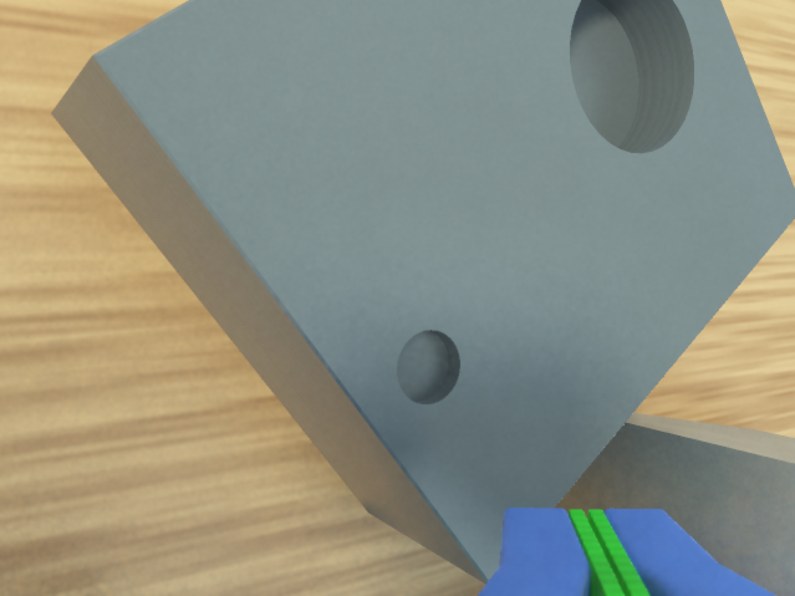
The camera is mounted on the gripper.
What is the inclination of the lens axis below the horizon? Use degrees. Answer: 60°
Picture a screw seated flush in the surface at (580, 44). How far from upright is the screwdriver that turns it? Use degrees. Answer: 0°
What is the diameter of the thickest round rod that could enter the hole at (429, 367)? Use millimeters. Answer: 13 mm
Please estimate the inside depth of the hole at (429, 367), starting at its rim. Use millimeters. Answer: 4 mm
